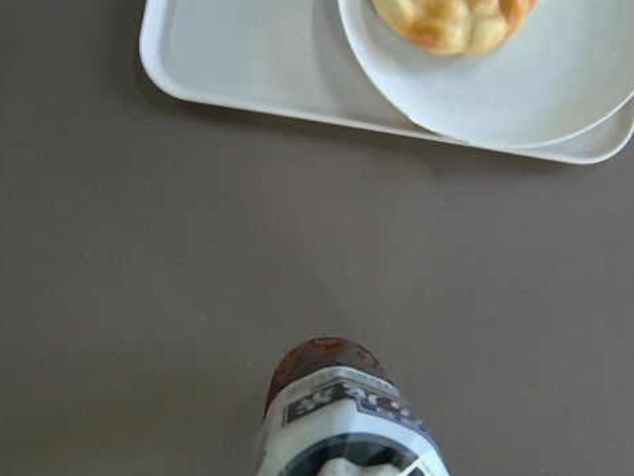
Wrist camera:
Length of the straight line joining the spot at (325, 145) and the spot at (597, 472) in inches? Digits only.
10.0

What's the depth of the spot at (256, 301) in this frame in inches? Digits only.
14.9

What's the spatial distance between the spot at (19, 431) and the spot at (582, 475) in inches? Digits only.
13.3

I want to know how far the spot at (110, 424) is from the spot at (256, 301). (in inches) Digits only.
4.5

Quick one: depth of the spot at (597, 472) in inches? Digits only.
14.8

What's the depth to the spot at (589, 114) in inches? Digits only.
14.5

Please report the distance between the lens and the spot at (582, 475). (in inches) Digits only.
14.8

